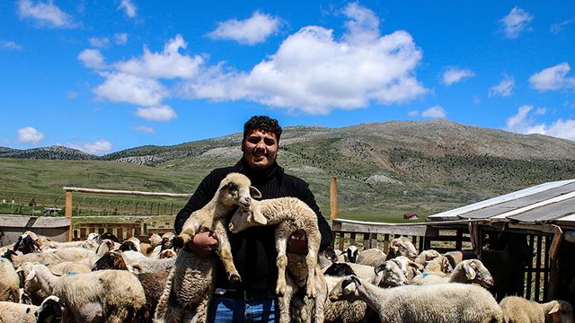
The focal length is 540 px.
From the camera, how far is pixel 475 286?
738 centimetres

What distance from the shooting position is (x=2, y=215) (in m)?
15.6

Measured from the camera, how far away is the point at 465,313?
7.04 m

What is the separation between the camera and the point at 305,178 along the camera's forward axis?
74.0 meters

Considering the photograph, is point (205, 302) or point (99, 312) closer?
point (205, 302)

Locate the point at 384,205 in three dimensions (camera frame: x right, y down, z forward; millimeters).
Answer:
(10464, 4840, 58898)

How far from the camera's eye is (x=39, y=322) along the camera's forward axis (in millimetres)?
7178

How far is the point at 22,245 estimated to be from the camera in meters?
12.6

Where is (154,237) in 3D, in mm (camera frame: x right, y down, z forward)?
(-3627, 2081, 14784)

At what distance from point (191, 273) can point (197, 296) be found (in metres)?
0.16

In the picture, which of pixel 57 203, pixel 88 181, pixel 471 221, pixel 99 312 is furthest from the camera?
pixel 88 181

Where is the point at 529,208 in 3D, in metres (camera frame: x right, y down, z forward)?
(4.79, 0.94, 10.77)

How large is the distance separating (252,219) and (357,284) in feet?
14.4

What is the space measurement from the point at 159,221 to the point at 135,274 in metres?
20.6

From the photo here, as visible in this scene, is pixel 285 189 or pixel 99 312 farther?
pixel 99 312

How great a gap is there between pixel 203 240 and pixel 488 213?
33.0ft

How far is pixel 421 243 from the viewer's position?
15.6m

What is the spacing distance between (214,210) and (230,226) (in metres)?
0.20

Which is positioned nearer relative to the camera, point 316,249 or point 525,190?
point 316,249

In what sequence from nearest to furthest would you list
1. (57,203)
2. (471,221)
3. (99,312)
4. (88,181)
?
1. (99,312)
2. (471,221)
3. (57,203)
4. (88,181)

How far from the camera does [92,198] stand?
53652 mm

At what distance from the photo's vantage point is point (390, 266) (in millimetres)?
8868

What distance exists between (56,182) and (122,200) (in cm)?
2207
